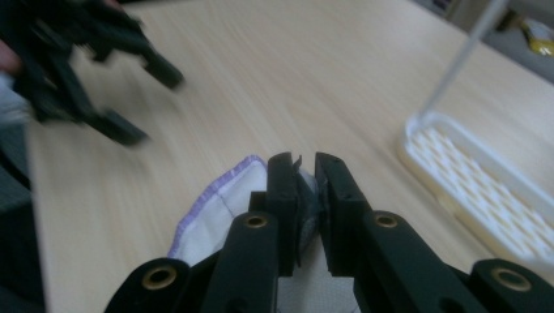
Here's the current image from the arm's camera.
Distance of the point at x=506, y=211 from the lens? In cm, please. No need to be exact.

The camera is 24 cm from the point at x=506, y=211.

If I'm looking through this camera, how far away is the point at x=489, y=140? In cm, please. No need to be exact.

The camera is 31 cm from the point at x=489, y=140.

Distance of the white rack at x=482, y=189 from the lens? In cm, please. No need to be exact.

Close to 25 cm.

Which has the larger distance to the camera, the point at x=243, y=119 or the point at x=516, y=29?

My answer is the point at x=516, y=29.

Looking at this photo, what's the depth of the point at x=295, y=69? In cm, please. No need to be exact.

The point at x=295, y=69 sits about 35 cm away.

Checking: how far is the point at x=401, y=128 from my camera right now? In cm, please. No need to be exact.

Maybe 31 cm.

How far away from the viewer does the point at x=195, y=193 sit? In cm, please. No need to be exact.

Approximately 24 cm.

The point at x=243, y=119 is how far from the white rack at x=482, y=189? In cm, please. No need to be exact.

Just about 23 cm.

